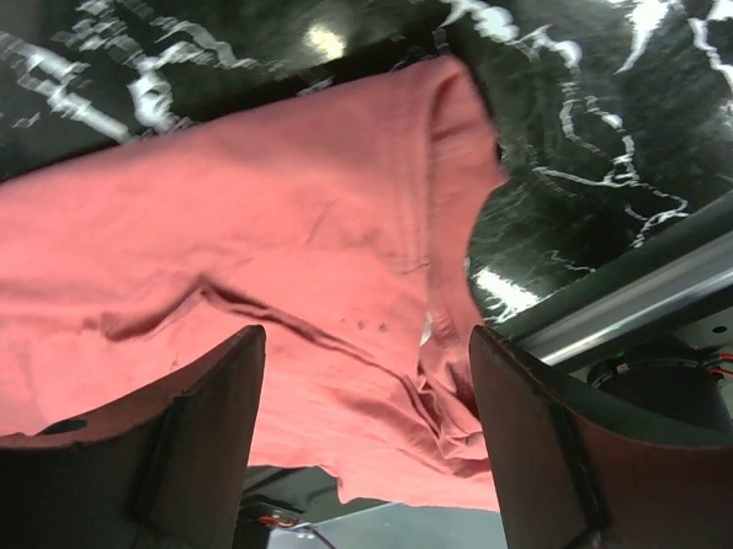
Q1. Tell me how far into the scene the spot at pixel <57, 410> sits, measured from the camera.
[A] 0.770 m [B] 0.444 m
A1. [B]

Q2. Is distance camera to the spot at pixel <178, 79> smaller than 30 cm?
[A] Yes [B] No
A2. [A]

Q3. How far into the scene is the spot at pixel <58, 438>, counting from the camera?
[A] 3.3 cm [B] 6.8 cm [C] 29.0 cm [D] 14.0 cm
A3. [B]

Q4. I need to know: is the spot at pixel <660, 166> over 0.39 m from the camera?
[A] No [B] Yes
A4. [A]

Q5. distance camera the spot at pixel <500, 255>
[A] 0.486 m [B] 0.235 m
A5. [B]

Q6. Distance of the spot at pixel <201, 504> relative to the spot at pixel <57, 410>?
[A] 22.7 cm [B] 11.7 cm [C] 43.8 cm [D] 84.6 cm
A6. [C]

